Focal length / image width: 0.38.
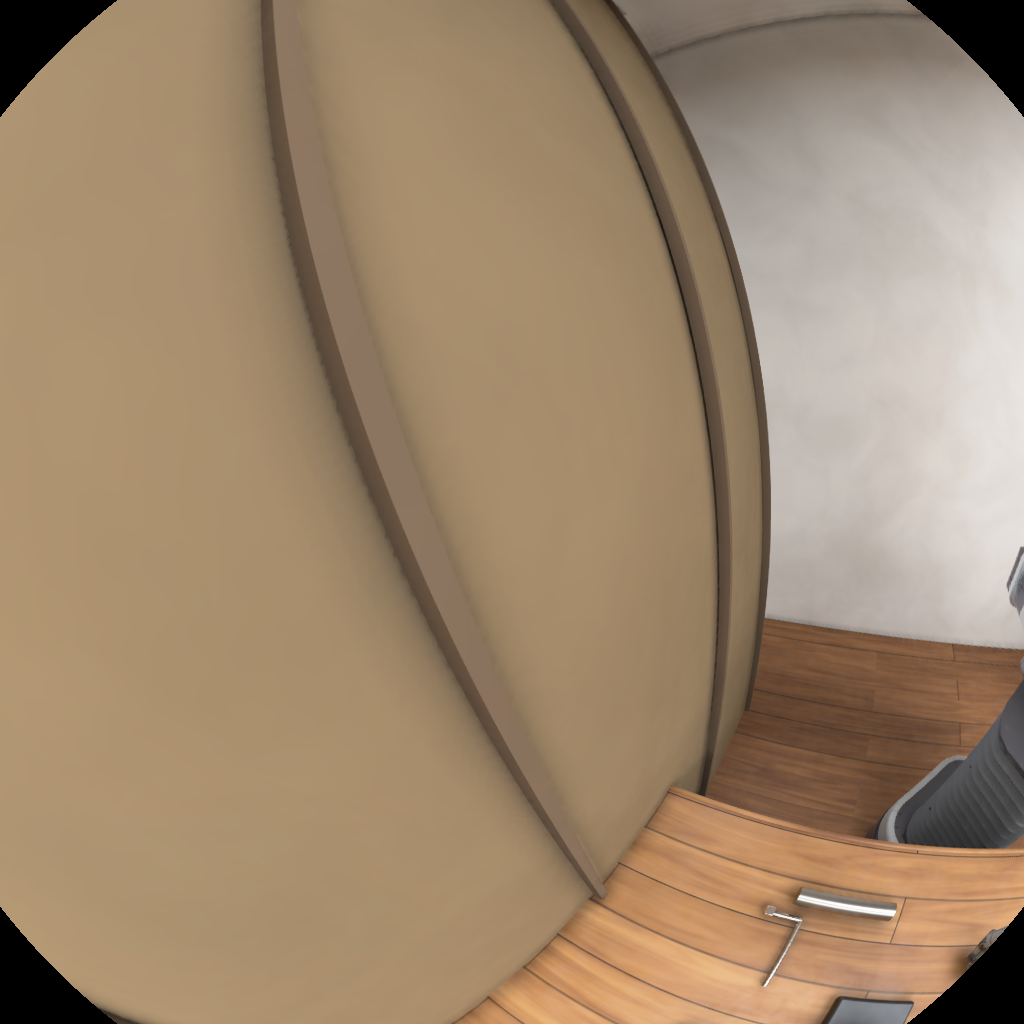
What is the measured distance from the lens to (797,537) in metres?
1.533

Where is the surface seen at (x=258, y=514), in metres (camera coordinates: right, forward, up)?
(-0.103, 0.135, -0.001)

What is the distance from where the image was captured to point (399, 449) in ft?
0.505

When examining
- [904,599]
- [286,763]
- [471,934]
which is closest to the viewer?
[286,763]

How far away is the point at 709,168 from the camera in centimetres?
101.6

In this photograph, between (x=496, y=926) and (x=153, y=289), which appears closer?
(x=153, y=289)

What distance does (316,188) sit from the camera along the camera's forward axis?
0.108 m

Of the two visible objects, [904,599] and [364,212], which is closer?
[364,212]

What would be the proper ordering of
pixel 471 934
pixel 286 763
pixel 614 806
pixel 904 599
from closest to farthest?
pixel 286 763 < pixel 471 934 < pixel 614 806 < pixel 904 599

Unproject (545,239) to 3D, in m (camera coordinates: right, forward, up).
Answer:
(0.025, 0.243, 0.205)

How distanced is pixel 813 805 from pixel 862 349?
175.1cm

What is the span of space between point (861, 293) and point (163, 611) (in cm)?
188.2

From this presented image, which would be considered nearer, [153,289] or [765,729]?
[153,289]

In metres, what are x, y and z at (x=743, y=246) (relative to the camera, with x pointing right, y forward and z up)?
(0.943, 1.130, 1.082)

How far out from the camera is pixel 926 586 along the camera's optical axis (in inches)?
42.08

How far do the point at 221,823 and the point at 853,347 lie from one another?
1917 mm

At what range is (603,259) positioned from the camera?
0.299 m

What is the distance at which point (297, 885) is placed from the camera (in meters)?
0.130

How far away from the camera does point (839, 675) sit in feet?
4.182

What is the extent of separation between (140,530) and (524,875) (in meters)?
0.451

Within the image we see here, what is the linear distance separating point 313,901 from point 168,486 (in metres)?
0.260

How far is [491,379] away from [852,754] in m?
1.876

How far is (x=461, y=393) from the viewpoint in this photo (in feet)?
0.670
